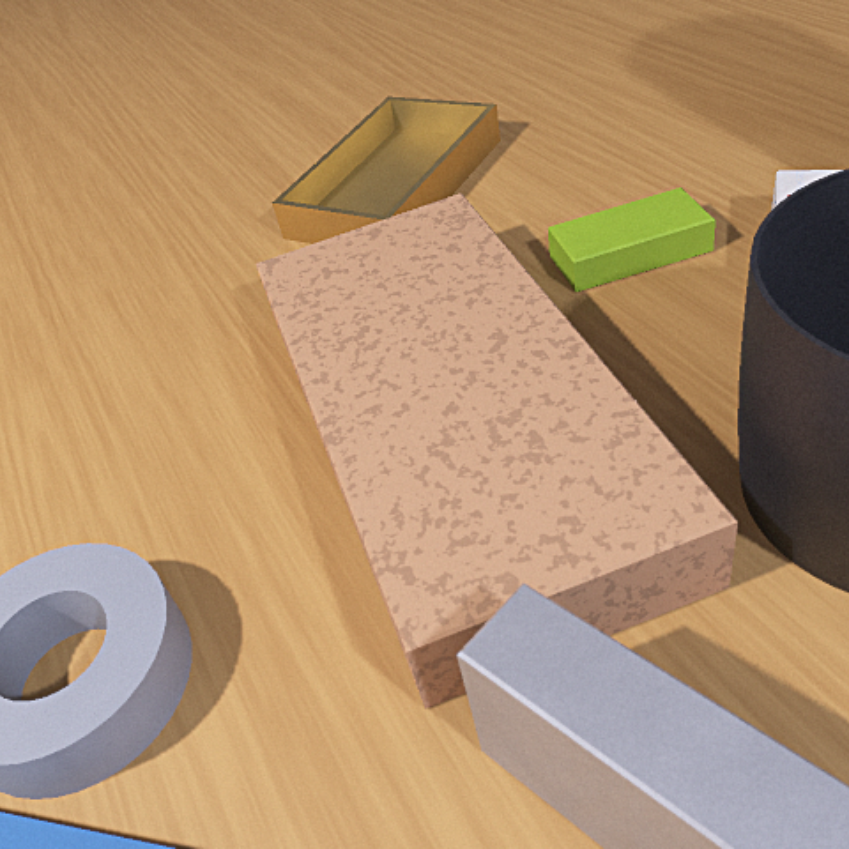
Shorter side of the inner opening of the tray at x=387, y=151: 5.2 centimetres
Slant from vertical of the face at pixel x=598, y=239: 90°
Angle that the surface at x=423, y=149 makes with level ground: 0°
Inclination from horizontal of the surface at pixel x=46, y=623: 90°
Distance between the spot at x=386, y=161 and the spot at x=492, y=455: 22.2 centimetres
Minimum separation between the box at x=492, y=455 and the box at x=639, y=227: 2.2 centimetres
